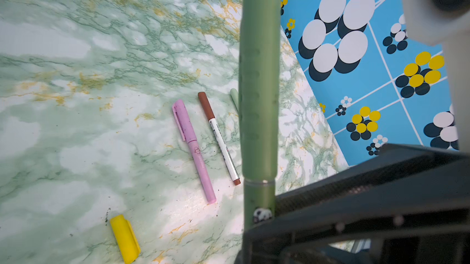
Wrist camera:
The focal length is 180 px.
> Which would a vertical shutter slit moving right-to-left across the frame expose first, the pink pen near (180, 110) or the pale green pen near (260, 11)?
the pale green pen
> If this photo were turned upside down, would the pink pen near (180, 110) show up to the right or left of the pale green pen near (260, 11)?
right
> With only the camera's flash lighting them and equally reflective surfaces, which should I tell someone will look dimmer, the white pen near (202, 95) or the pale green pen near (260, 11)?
the white pen
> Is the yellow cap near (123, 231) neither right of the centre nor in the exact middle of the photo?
yes
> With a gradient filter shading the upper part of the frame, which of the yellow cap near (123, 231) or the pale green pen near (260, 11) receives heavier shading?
the pale green pen
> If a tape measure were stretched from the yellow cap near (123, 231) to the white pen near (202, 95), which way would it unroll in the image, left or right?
right
